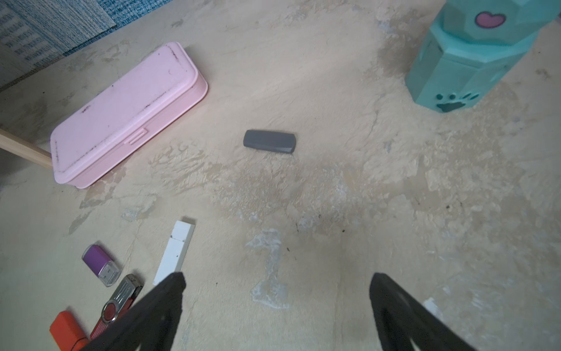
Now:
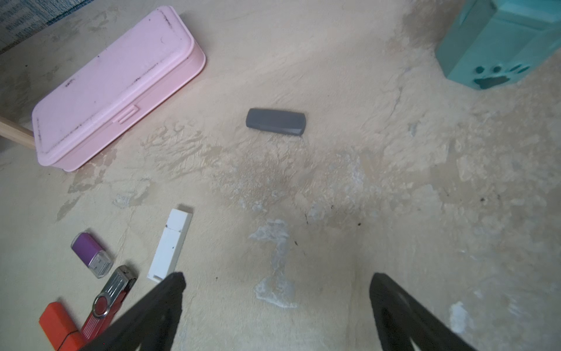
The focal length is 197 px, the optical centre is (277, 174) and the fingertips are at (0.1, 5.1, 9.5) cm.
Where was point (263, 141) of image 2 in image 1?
[258, 158]
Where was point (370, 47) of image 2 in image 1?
[350, 76]
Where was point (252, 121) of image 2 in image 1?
[248, 141]
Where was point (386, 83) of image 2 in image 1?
[365, 107]
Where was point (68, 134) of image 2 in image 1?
[84, 155]
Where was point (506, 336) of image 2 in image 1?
[471, 327]
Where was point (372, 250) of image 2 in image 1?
[355, 254]
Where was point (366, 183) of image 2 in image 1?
[349, 195]
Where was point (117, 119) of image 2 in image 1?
[128, 140]
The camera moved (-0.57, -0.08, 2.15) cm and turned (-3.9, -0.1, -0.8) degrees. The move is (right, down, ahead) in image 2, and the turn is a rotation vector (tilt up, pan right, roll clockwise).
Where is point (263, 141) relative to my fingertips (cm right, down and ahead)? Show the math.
Match in image 1: (258, 158)
Lens distortion: small
With the camera's turn undone = (258, 158) rotated by (3.9, 0.1, 0.8) degrees = (259, 144)
Parallax in x = 259 - 263 = -4 px, too small to triangulate
Depth: about 18.3 cm
Right of the camera: about -1.3 cm
Down from the camera: about -2.9 cm
From the fingertips = (right, down, depth) - fingertips = (-1.3, -2.9, 18.3) - (0.1, 5.1, 9.5) = (-1.4, -8.0, 8.8) cm
Would closing now pinch that exact spot? no
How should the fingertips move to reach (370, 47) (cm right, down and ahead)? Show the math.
Match in image 1: (350, 76)
Lens distortion: small
With the camera's turn undone = (350, 76) rotated by (3.9, 0.1, 0.8) degrees = (355, 60)
Parallax in x = 355 - 370 = -15 px
Pixels from centre = 355 - 277 = 78 px
Depth = (focal length * move right - pixels from centre * move ahead) / parallax = (197 * (-0.57) - 78 * 2.15) / (-15) = (-112.29 - 167.7) / (-15) = -279.99 / (-15) = 18.7 cm
Right of the camera: about 8.8 cm
Down from the camera: about -11.2 cm
From the fingertips = (right, down, depth) - fingertips = (8.8, -11.2, 18.7) - (0.1, 5.1, 9.5) = (8.7, -16.3, 9.2) cm
Would closing now pinch that exact spot? no
